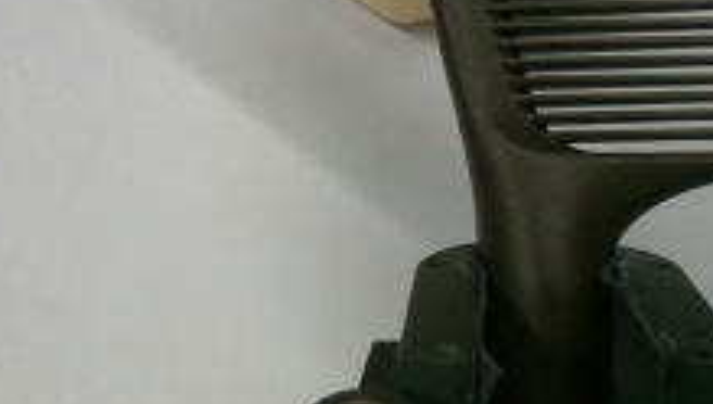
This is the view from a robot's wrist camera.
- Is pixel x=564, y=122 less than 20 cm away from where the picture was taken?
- yes
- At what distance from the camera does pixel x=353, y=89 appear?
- roughly 21.4 cm
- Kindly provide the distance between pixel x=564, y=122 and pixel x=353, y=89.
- roughly 13.5 cm
